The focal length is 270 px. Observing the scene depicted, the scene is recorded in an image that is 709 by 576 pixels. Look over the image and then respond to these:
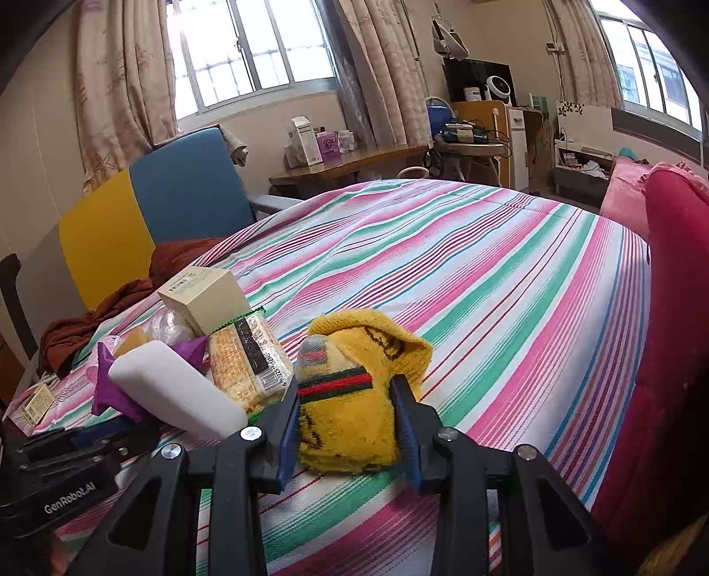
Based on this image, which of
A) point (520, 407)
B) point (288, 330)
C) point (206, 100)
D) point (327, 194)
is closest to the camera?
point (520, 407)

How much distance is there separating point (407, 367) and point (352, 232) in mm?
249

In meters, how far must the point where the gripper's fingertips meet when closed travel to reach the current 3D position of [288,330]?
0.09

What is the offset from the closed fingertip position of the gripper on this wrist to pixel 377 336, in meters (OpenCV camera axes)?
(0.011, -0.025, -0.015)

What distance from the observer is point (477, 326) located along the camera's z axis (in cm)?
15.8

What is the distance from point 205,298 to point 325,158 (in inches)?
42.72

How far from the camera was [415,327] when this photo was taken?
0.17 metres

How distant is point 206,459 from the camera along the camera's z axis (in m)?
0.07

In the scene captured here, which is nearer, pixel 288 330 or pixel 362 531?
pixel 362 531

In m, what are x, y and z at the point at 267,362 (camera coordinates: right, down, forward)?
(-0.047, 0.031, 0.152)

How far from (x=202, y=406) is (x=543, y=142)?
264.5 cm

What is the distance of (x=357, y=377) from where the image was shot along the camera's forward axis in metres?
0.10

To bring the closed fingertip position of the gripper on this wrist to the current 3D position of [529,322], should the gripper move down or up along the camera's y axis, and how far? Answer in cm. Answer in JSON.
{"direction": "up", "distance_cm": 2.8}

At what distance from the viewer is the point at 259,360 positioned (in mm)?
154

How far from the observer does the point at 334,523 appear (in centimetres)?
8.7

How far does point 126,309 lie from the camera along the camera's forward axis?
336mm

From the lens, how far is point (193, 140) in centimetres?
73.6

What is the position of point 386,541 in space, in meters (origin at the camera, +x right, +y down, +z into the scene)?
(0.015, 0.090, 0.076)

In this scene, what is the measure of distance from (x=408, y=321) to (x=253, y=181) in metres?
1.24

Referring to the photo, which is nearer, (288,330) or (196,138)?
(288,330)

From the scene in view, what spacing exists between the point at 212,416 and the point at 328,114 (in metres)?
1.51

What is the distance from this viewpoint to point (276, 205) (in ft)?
2.18

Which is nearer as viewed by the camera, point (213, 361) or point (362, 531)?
point (362, 531)

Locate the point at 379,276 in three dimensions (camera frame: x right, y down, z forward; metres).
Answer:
(0.027, -0.029, 0.237)

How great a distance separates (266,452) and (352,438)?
3.4cm

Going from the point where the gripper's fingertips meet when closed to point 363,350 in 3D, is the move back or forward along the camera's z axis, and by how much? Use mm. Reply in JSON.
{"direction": "back", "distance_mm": 23}

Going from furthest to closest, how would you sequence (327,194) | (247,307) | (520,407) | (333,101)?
(333,101) → (327,194) → (247,307) → (520,407)
